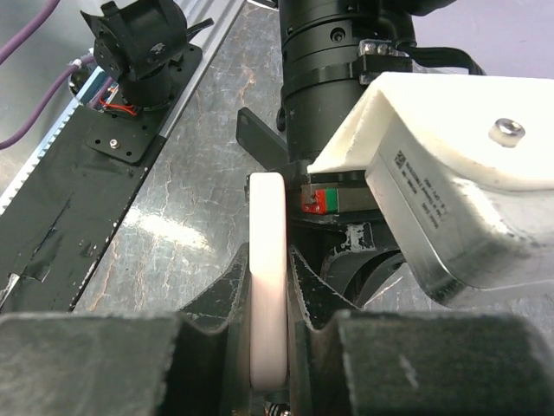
### How big is the depth gap between the spot at 190,264 and the spot at 259,189? Roughly is fine.
265 millimeters.

### How big is the depth gap between the spot at 471,16 and the spot at 44,193? Roughly is fine.
138 millimeters.

### How big is the depth gap between the spot at 379,278 and the spot at 377,94? Roughly is fine.
92 millimeters.

